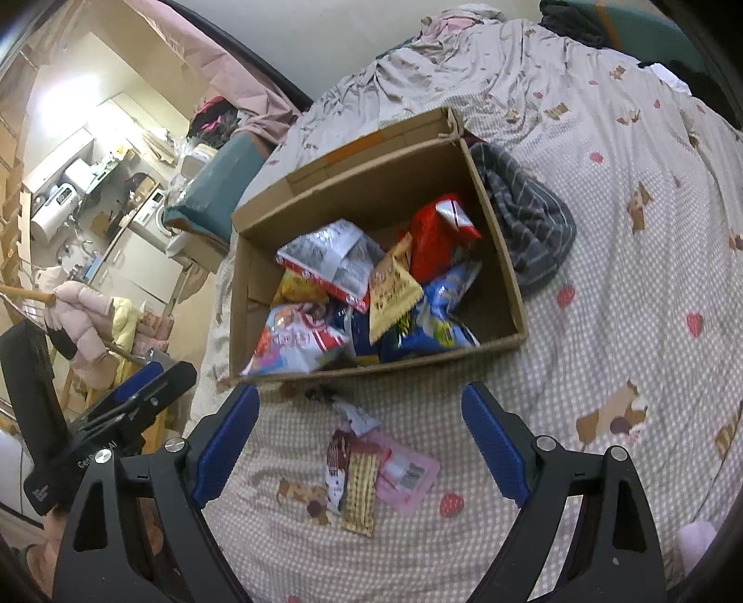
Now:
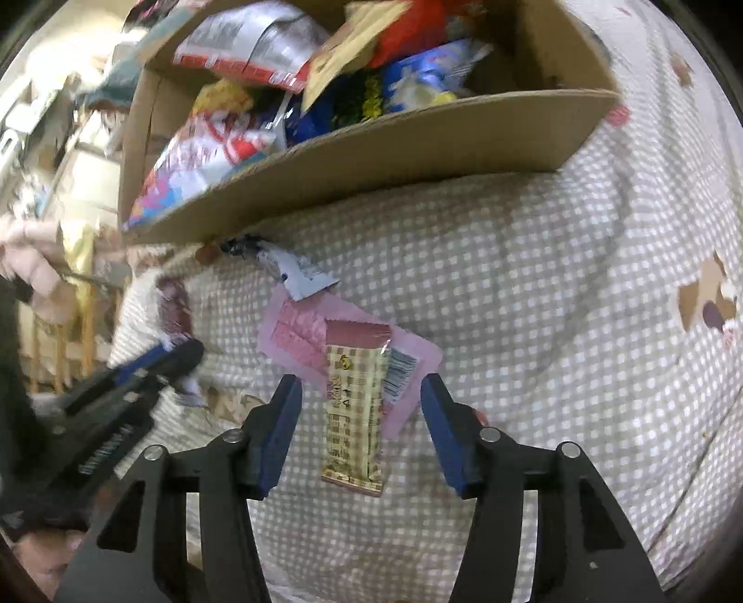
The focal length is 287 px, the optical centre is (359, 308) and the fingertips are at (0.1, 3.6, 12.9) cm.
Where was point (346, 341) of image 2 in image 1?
[385, 459]
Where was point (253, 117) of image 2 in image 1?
[328, 307]
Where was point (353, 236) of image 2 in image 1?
[391, 398]
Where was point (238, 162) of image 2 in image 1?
[326, 350]
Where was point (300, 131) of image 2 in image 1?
[361, 330]
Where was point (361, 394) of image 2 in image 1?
[391, 488]
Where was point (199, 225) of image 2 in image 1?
[290, 378]
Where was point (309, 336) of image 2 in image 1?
[362, 455]
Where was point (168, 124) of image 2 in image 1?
[260, 288]
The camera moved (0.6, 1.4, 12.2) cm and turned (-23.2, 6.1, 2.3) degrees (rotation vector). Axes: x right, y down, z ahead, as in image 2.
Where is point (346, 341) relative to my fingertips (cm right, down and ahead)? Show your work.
In image 1: (385, 459)
Lens distortion: too large to triangulate
Estimated depth ≈ 14.8 cm
Right of the camera = (x - centre x) × depth / focal length = (346 - 359) × 14.8 / 287 = -0.7 cm
Down from the camera = (y - centre y) × depth / focal length = (341 - 308) × 14.8 / 287 = 1.7 cm
From the fingertips = (right, down, depth) - fingertips = (-0.7, 1.7, 14.8) - (0.1, 3.6, 12.9) = (-0.8, -1.9, 1.9) cm
Would closing now pinch that exact spot? no
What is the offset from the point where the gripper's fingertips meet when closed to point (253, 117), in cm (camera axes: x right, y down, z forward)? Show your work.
In image 1: (328, 307)
Lens distortion: too large to triangulate
Estimated depth ≈ 15.3 cm
Right of the camera ≈ -7.2 cm
Down from the camera ≈ -13.0 cm
From the fingertips = (right, down, depth) - fingertips = (-7.2, -13.0, 15.3) - (0.1, 3.6, 12.9) = (-7.3, -16.6, 2.4) cm
Would closing now pinch that exact spot? no
